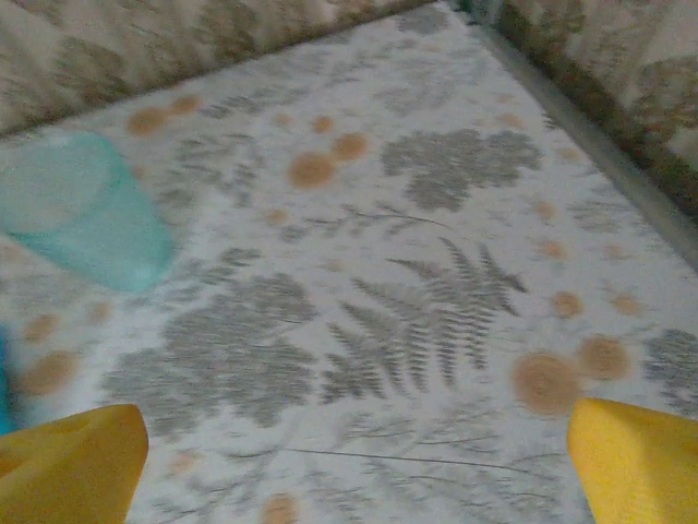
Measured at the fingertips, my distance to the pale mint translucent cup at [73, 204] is 263 mm.
